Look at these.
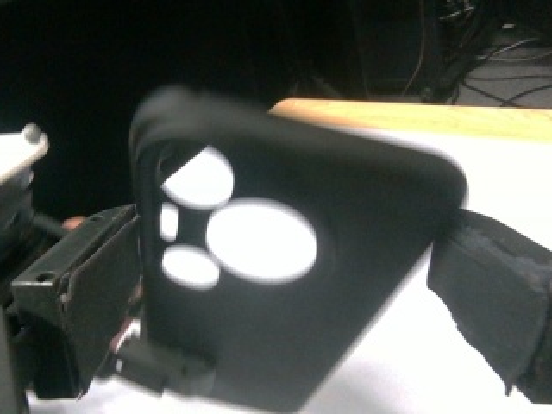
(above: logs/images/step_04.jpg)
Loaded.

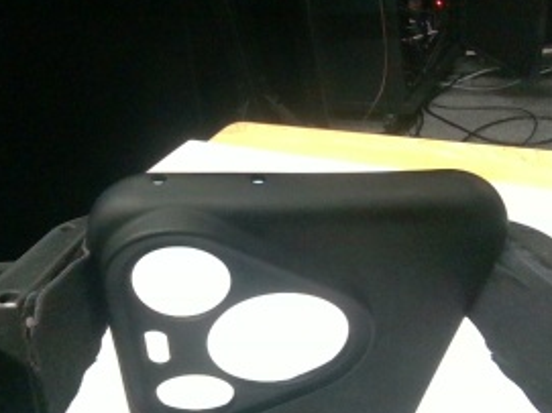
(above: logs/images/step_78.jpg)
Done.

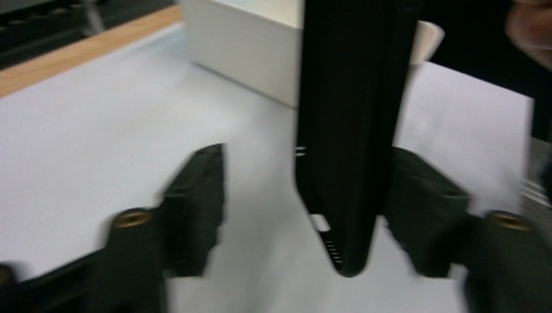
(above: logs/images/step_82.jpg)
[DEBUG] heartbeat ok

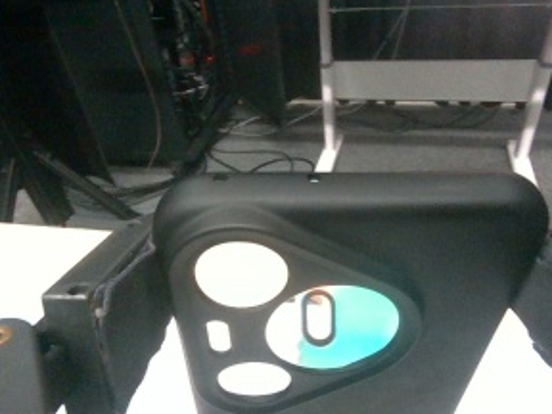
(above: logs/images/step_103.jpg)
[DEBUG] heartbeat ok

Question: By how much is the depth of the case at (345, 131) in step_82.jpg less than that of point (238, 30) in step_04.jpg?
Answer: 1288 millimeters.

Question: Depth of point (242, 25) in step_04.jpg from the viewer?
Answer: Around 1398 millimeters.

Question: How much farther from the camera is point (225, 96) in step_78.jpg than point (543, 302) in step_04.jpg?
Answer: 1555 millimeters.

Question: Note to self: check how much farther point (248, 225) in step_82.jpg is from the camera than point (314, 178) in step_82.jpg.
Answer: Around 66 millimeters.

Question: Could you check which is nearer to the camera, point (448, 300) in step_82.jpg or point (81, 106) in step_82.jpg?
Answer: Point (448, 300) in step_82.jpg.

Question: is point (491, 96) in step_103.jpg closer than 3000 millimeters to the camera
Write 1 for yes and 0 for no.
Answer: 1

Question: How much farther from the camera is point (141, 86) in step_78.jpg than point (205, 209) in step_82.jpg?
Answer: 1207 millimeters.

